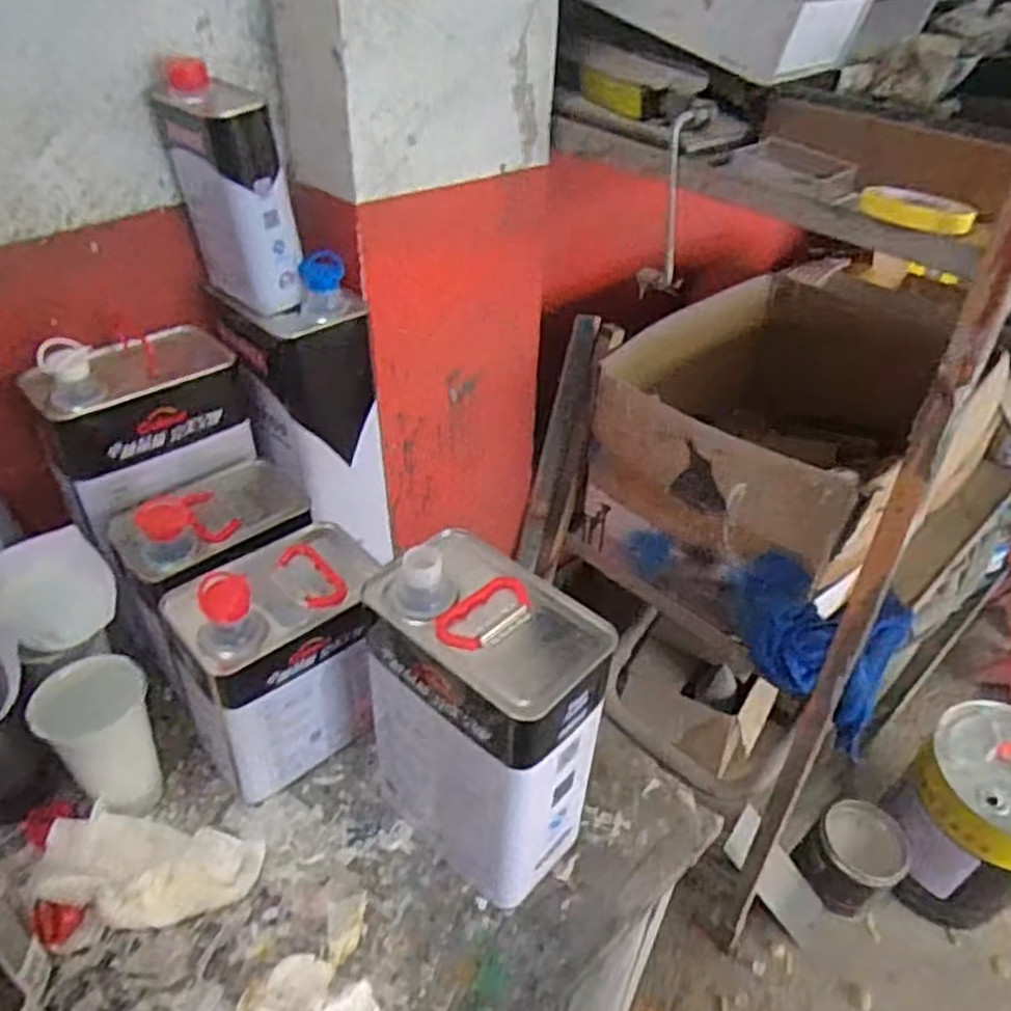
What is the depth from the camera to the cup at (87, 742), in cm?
66.5
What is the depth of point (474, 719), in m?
0.57
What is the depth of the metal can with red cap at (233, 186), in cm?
72.5
